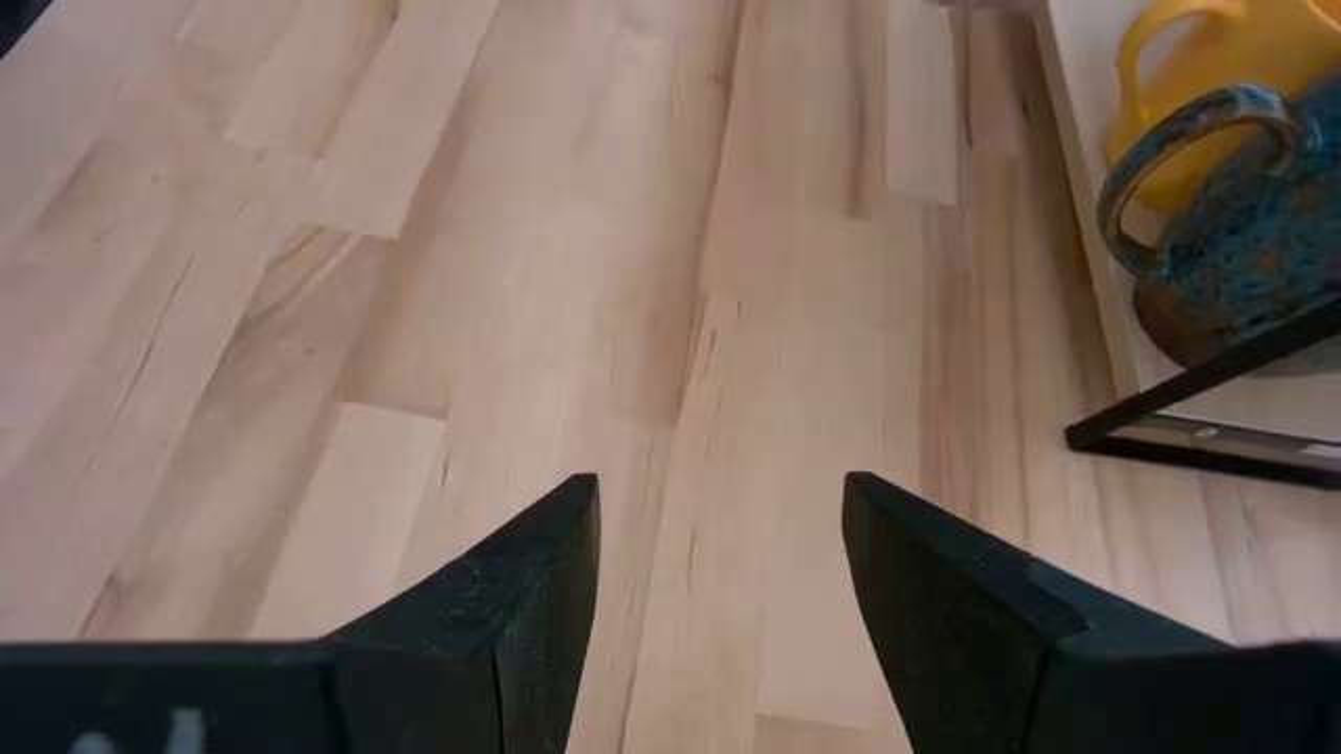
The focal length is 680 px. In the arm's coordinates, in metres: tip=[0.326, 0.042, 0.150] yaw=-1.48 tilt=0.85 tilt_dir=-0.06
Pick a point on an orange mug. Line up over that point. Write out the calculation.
Orange mug: at (1264, 42)
Going straight down, the gripper lands at: (619, 630)
Gap right in the image ~ 0.234 m
Gap up in the image ~ 0.208 m
Image right, in the arm's axes = (cos(yaw), sin(yaw)) = (cos(-1.48), sin(-1.48)) = (0.091, -0.996)
Image up, in the arm's axes = (-sin(yaw), cos(yaw)) = (0.996, 0.091)
Move = gap right * image right + gap up * image up = 0.234 * (0.091, -0.996) + 0.208 * (0.996, 0.091) = (0.228, -0.214) m
New position = tip + move = (0.326, 0.042) + (0.228, -0.214) = (0.554, -0.172) m
Distance to move = sqrt(0.228**2 + (-0.214)**2) = 0.313 m
Lined up to begin with (within 0.02 m)? 0.313 >= 0.02, so no
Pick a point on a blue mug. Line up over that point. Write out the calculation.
Blue mug: at (1241, 269)
Going straight down, the gripper lands at: (619, 630)
Gap right in the image ~ 0.207 m
Gap up in the image ~ 0.113 m
Image right, in the arm's axes = (cos(yaw), sin(yaw)) = (cos(-1.48), sin(-1.48)) = (0.091, -0.996)
Image up, in the arm's axes = (-sin(yaw), cos(yaw)) = (0.996, 0.091)
Move = gap right * image right + gap up * image up = 0.207 * (0.091, -0.996) + 0.113 * (0.996, 0.091) = (0.131, -0.196) m
New position = tip + move = (0.326, 0.042) + (0.131, -0.196) = (0.457, -0.154) m
Distance to move = sqrt(0.131**2 + (-0.196)**2) = 0.236 m
Lined up to begin with (within 0.02 m)? 0.236 >= 0.02, so no
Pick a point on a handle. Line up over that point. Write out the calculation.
Handle: at (1237, 105)
Going straight down, the gripper lands at: (619, 630)
Gap right in the image ~ 0.175 m
Gap up in the image ~ 0.142 m
Image right, in the arm's axes = (cos(yaw), sin(yaw)) = (cos(-1.48), sin(-1.48)) = (0.091, -0.996)
Image up, in the arm's axes = (-sin(yaw), cos(yaw)) = (0.996, 0.091)
Move = gap right * image right + gap up * image up = 0.175 * (0.091, -0.996) + 0.142 * (0.996, 0.091) = (0.157, -0.161) m
New position = tip + move = (0.326, 0.042) + (0.157, -0.161) = (0.483, -0.119) m
Distance to move = sqrt(0.157**2 + (-0.161)**2) = 0.225 m
Lined up to begin with (within 0.02 m)? 0.225 >= 0.02, so no
